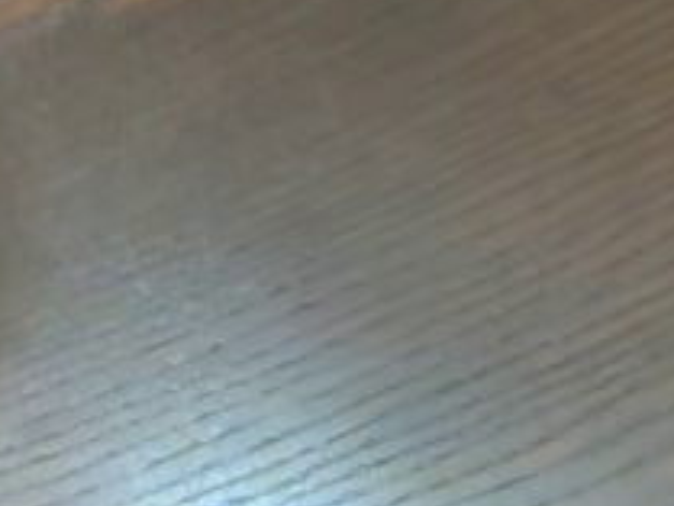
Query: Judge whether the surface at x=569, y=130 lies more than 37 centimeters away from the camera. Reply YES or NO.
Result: NO
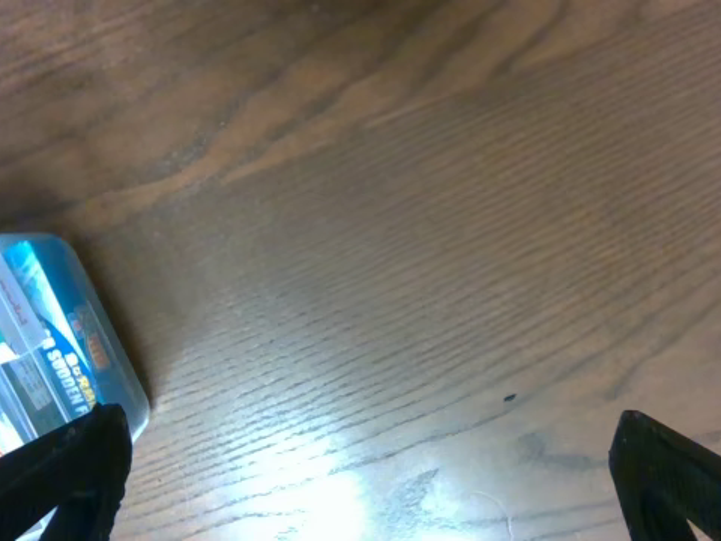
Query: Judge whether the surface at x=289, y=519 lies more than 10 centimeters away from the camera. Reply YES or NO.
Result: YES
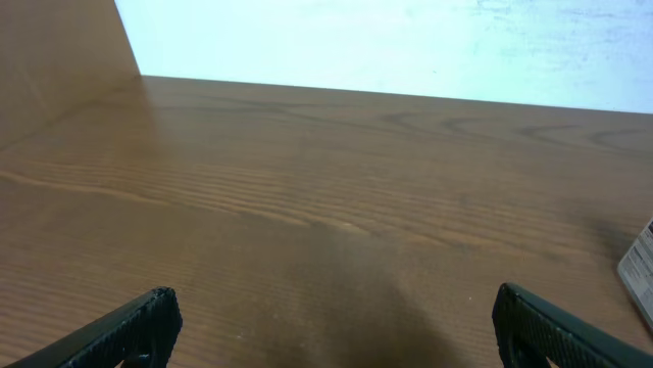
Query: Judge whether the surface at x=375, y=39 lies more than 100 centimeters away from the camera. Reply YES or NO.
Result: NO
